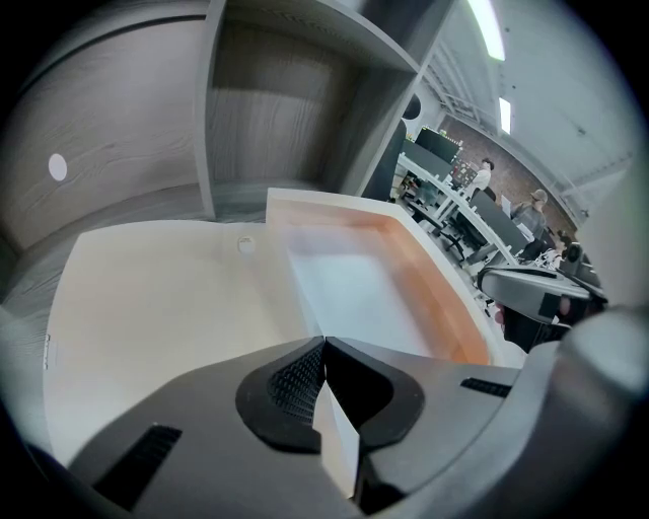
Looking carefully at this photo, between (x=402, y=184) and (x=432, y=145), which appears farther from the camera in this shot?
(x=402, y=184)

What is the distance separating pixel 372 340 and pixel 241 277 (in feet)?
0.519

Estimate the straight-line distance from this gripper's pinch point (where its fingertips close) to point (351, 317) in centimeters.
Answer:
6.2

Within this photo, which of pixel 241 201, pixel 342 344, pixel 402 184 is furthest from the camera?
pixel 402 184

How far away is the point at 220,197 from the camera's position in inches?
8.55

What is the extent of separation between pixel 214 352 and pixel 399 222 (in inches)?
10.77

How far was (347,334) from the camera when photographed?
0.154 meters

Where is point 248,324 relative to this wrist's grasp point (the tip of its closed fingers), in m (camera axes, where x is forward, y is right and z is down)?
(0.017, -0.075, 0.004)

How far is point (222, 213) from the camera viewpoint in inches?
7.55

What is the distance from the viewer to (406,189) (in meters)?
2.701

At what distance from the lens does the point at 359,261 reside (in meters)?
0.220

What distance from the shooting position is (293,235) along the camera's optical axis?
0.209 metres

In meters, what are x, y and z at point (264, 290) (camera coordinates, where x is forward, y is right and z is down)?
(0.152, -0.060, 0.030)

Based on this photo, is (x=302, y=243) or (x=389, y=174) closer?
(x=302, y=243)

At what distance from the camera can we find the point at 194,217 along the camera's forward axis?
17.1 cm

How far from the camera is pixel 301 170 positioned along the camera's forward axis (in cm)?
31.9

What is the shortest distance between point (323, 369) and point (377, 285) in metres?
0.136

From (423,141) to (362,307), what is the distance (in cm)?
254.1

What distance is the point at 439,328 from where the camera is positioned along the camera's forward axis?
18.3 cm

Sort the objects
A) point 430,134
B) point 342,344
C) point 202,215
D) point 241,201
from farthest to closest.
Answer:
point 430,134 → point 241,201 → point 202,215 → point 342,344

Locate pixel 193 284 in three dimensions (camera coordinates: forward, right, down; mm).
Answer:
(124, -127, 22)

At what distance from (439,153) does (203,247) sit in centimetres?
248.6

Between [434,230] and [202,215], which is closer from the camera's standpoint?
[202,215]

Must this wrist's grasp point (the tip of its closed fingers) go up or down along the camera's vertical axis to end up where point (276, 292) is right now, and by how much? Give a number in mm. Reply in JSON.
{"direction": "up", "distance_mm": 21}

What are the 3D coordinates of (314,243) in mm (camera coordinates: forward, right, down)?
(213, -11, -25)

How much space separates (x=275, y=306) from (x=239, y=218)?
0.136 meters

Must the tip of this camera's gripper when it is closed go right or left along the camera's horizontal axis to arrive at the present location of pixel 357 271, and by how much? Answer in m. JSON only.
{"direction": "right", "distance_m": 0.040}
